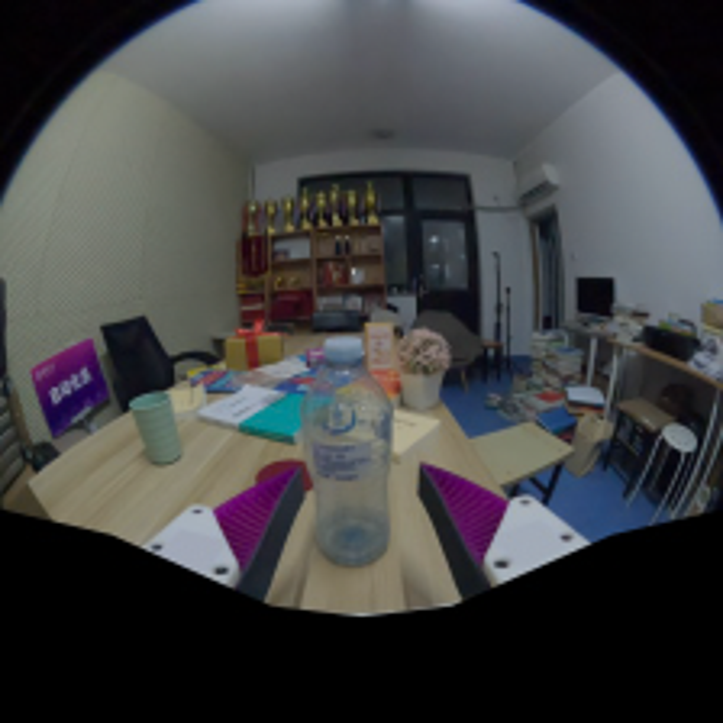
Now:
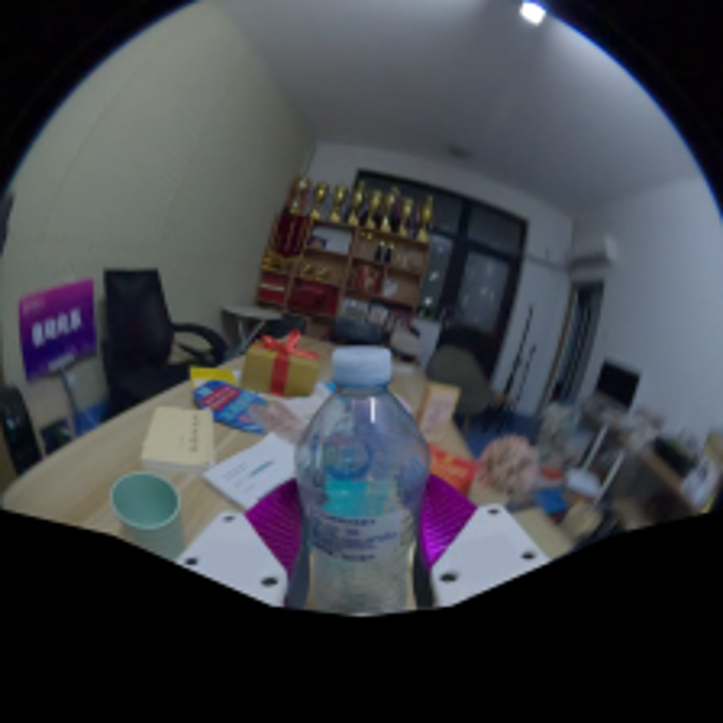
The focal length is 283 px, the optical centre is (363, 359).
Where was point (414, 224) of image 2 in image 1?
[362, 211]
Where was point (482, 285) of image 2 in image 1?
[443, 247]
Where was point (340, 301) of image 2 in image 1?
[316, 301]
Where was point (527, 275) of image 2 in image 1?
[483, 225]
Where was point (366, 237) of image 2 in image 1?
[322, 236]
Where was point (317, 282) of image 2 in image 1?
[290, 290]
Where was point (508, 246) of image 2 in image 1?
[457, 204]
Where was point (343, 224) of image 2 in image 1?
[298, 231]
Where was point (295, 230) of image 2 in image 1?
[257, 250]
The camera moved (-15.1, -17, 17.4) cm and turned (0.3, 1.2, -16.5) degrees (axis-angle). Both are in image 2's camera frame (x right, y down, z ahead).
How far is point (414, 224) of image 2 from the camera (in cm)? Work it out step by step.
Same point in image 1: (362, 211)
Lens distortion: too large to triangulate
Depth: about 297.9 cm
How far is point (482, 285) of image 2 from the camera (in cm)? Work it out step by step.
Same point in image 1: (443, 247)
Lens distortion: too large to triangulate
Depth: about 323.3 cm
